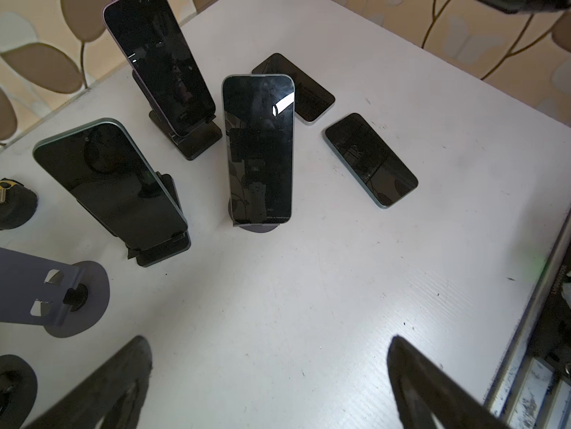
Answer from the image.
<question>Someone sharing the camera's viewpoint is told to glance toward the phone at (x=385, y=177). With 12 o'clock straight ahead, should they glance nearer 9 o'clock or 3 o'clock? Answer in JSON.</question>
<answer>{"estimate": "3 o'clock"}</answer>
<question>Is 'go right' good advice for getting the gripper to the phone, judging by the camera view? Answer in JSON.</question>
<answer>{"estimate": "yes"}</answer>
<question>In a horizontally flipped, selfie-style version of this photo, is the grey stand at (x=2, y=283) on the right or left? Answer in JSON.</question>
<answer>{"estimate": "right"}</answer>
